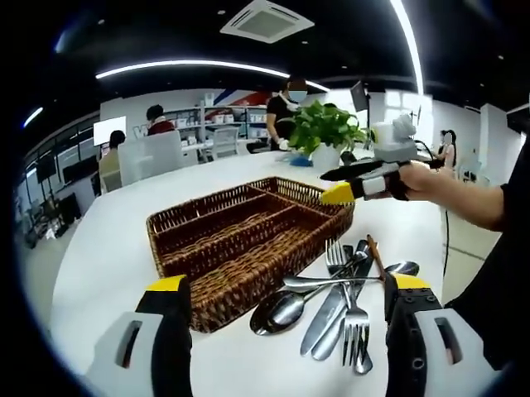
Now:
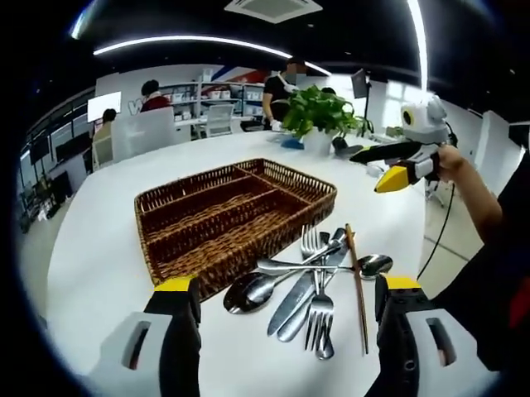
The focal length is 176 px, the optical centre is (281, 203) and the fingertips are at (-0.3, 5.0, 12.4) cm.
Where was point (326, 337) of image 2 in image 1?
[363, 350]
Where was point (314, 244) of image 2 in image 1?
[339, 258]
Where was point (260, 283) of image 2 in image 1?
[288, 301]
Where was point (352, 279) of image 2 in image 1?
[381, 288]
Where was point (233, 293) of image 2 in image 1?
[259, 314]
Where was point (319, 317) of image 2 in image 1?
[355, 330]
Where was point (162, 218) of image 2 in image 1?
[177, 239]
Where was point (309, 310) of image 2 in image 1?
[343, 324]
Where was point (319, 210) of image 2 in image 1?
[339, 223]
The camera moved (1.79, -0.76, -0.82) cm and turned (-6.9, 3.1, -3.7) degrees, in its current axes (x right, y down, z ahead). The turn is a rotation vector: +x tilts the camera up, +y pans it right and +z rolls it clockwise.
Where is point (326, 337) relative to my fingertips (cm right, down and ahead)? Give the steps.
Same point in image 1: (363, 350)
Lens distortion: too large to triangulate
Depth ≈ 14.0 cm
Right of the camera ≈ 4.7 cm
Down from the camera ≈ 14.0 cm
Offset = (right, down, depth) − fingertips = (4.7, 14.0, 14.0) − (-0.3, 5.0, 12.4) = (5.0, 9.0, 1.6) cm
Between the fingers? no
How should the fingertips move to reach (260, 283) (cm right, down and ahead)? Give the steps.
Same point in image 1: (288, 301)
Lens distortion: too large to triangulate
Depth ≈ 19.2 cm
Right of the camera ≈ -2.5 cm
Down from the camera ≈ 9.4 cm
Offset = (right, down, depth) − fingertips = (-2.5, 9.4, 19.2) − (-0.3, 5.0, 12.4) = (-2.2, 4.4, 6.8) cm
Between the fingers? no
